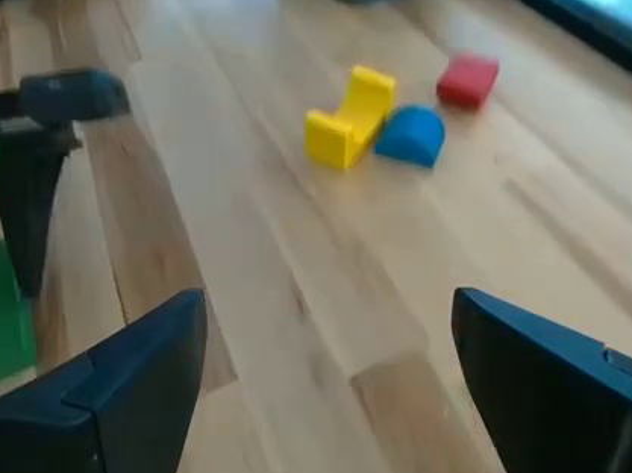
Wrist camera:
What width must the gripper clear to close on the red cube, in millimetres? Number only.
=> 32
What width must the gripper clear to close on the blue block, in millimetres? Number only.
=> 37
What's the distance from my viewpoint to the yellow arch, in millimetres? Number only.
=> 312
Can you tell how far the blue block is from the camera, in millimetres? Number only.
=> 288
